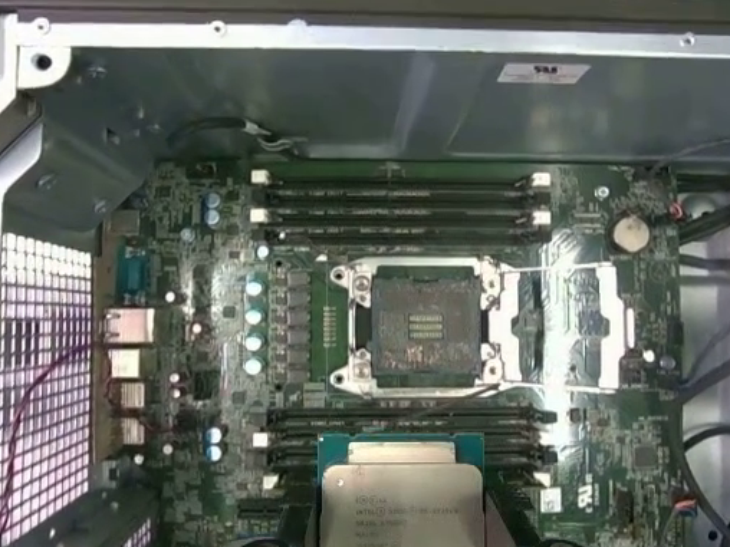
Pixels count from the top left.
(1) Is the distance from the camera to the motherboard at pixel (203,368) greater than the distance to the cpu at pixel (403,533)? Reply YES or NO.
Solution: YES
